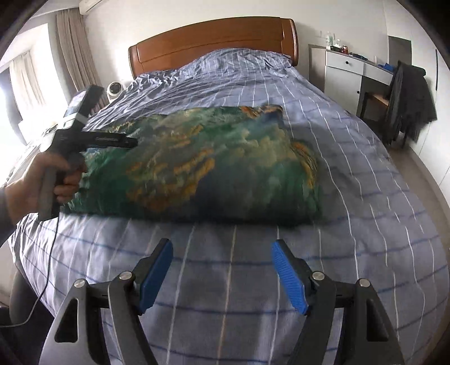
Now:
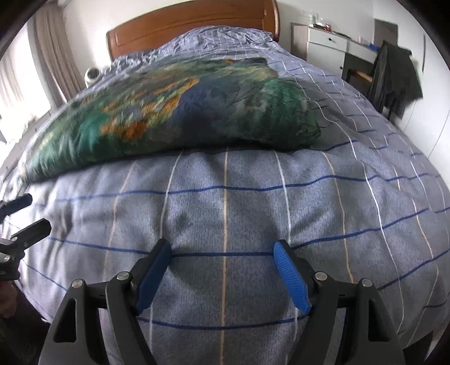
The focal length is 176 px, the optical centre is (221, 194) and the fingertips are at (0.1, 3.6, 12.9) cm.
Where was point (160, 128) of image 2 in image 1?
[179, 207]
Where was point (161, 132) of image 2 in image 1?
[179, 210]
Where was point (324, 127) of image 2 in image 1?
[328, 195]
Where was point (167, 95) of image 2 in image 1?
[186, 177]
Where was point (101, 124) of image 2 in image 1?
[127, 189]
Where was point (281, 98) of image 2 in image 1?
[285, 187]
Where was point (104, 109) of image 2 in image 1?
[128, 173]
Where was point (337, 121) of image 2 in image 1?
[342, 189]
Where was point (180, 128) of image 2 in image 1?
[196, 209]
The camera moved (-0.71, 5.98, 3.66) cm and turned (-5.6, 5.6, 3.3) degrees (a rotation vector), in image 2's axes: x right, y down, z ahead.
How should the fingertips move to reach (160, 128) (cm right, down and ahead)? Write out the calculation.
Same point in image 1: (179, 207)
Lens distortion: too large to triangulate
Depth ≈ 14.8 cm
Right of the camera ≈ -5.6 cm
Down from the camera ≈ -6.2 cm
Offset = (right, down, depth) − fingertips = (-5.6, -6.2, 14.8) − (0.1, 3.6, 12.9) = (-5.7, -9.8, 1.9) cm
Would closing now pinch that exact spot? no
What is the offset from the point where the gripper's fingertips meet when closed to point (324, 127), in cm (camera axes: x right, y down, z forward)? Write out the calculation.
Same point in image 1: (328, 195)
Lens distortion: too large to triangulate
Depth ≈ 17.5 cm
Right of the camera ≈ 12.6 cm
Down from the camera ≈ -8.2 cm
Offset = (right, down, depth) − fingertips = (12.6, -8.2, 17.5) − (0.1, 3.6, 12.9) = (12.5, -11.8, 4.6) cm
Would closing now pinch that exact spot? no
